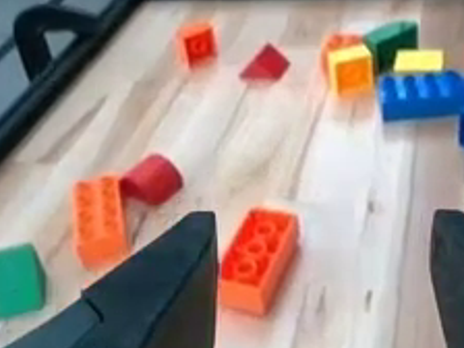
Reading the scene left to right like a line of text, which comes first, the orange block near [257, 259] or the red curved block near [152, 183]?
the red curved block

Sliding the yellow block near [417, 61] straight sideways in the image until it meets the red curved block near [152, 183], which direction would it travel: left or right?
left

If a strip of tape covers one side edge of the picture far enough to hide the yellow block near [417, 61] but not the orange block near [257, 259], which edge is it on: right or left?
right

